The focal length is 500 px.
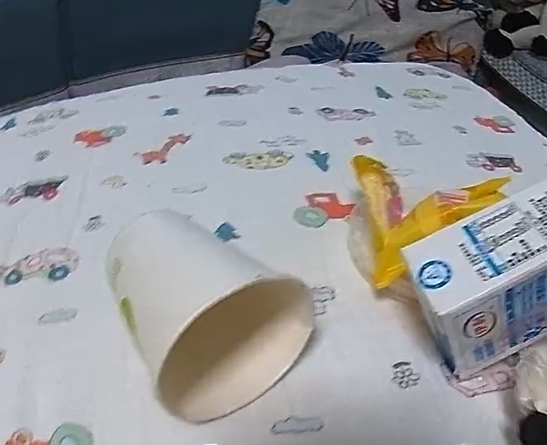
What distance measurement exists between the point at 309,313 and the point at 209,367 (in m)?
0.050

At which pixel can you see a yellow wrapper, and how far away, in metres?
[398, 220], 0.263 metres

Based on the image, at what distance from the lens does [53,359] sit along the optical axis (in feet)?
0.745

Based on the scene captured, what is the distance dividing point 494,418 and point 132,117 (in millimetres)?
377

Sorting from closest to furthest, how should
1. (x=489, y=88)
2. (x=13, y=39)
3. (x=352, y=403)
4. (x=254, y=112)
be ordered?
(x=352, y=403) → (x=254, y=112) → (x=13, y=39) → (x=489, y=88)

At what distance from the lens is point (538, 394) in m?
0.172

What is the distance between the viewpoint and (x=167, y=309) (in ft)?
0.582

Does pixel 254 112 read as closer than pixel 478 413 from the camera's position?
No

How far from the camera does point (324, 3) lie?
3.551 ft

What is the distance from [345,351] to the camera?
0.234 m

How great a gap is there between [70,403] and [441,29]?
1.223 m

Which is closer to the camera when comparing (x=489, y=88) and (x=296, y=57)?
(x=296, y=57)

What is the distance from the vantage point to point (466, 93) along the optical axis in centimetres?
51.7

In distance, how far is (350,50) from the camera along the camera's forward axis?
1107 millimetres

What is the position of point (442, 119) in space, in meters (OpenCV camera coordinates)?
(0.158, -0.104, 0.454)

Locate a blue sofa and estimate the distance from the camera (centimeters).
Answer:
(27, 43), 103.9 centimeters

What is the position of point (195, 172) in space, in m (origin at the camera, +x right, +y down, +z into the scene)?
(-0.057, -0.037, 0.358)

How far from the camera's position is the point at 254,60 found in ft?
3.734

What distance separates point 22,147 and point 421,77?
0.423 m

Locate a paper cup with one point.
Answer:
(213,325)
